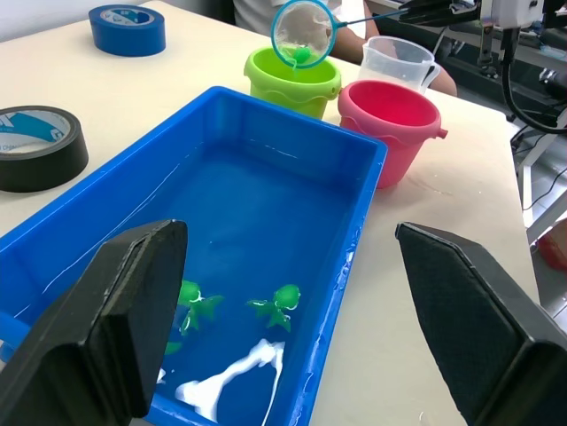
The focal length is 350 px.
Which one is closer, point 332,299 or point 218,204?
point 332,299

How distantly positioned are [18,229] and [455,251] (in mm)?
226

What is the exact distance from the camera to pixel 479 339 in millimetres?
64

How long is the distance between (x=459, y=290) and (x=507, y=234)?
0.379 metres

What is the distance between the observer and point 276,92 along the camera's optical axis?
1.254 feet

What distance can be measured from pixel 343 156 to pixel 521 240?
0.737 ft

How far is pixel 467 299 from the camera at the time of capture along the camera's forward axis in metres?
0.067

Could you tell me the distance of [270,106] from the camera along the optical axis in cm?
34.7

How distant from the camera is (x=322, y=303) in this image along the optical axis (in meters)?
0.194

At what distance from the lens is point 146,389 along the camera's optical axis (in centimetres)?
6.6

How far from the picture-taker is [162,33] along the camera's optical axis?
0.577 meters

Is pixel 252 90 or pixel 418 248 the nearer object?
pixel 418 248

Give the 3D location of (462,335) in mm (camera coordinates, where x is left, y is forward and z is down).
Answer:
(-36, 68, 24)

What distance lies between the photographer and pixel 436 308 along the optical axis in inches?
3.04

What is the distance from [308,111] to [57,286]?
0.298 metres

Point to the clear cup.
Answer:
[398,61]

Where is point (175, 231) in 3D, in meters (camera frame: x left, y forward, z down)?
(0.027, 0.087, 0.005)

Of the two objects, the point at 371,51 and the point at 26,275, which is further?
the point at 371,51
